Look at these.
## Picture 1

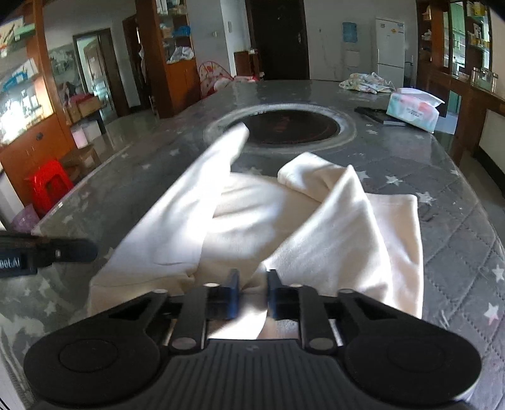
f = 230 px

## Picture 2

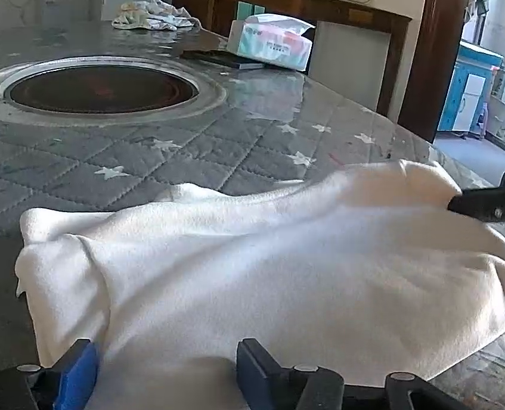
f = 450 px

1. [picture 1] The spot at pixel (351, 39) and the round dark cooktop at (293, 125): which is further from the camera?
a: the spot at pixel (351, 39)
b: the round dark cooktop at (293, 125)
a
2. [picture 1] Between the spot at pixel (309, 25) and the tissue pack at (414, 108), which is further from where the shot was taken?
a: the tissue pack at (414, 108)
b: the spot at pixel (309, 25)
b
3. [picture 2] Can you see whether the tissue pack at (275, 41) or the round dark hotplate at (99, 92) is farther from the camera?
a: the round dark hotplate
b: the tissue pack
b
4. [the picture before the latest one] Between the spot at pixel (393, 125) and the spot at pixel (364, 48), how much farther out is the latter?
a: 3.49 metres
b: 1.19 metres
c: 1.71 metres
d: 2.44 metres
d
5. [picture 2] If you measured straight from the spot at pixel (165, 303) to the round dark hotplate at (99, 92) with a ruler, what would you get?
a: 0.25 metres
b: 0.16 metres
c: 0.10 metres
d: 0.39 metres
d
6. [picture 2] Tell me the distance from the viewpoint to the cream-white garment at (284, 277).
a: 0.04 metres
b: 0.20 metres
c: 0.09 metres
b
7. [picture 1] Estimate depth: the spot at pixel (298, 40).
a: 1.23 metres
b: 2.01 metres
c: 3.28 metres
c
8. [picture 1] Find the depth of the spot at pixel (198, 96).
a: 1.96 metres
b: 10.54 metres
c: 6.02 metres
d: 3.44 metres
d
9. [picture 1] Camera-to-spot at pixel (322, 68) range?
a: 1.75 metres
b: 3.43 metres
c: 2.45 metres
b
